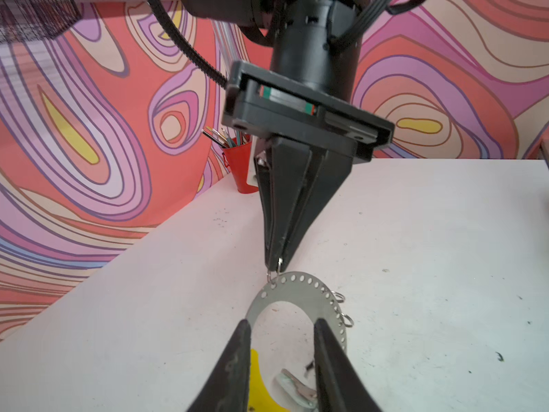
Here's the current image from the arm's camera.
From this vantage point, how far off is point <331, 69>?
5.0 inches.

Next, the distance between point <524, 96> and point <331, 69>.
20.6 inches.

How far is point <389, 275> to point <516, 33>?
17.7 inches.

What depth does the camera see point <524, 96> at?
15.9 inches.

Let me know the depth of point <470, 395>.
7.2 inches.

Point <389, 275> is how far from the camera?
11.4 inches.

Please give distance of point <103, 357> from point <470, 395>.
16.2 inches.

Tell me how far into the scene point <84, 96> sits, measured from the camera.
19.2 inches.

